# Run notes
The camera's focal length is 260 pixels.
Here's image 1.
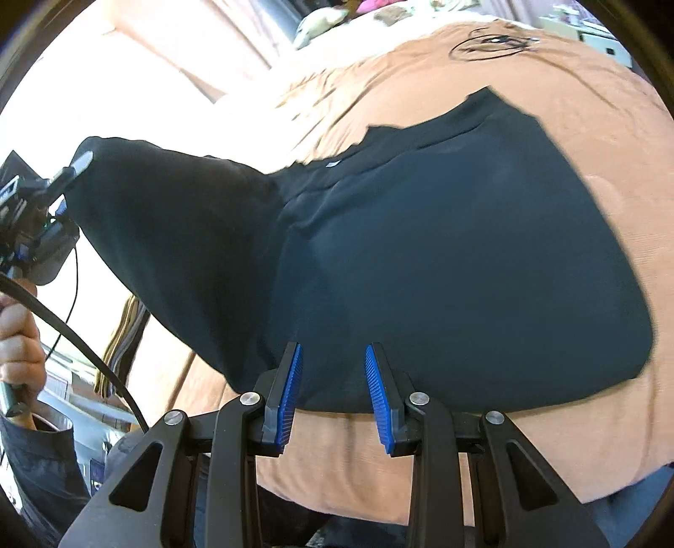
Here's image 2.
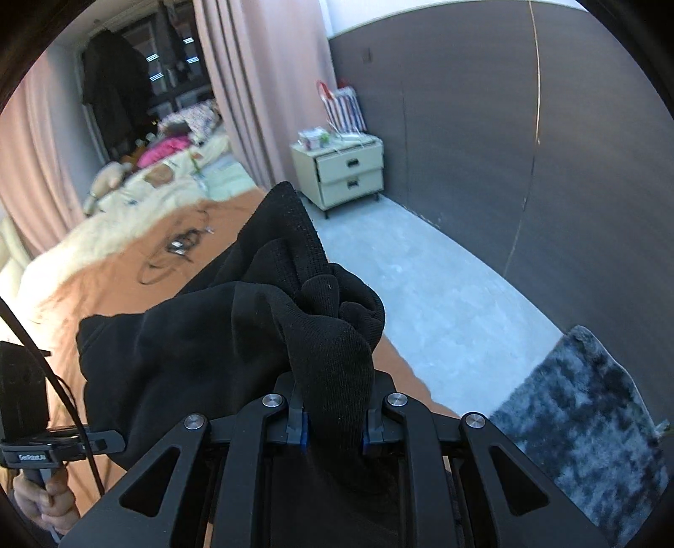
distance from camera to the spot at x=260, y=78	44.5 inches
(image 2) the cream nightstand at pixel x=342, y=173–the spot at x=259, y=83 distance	29.7 inches
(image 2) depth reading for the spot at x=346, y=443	3.0 inches
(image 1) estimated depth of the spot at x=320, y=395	7.4 inches
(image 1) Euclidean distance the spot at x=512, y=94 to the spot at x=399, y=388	19.9 inches
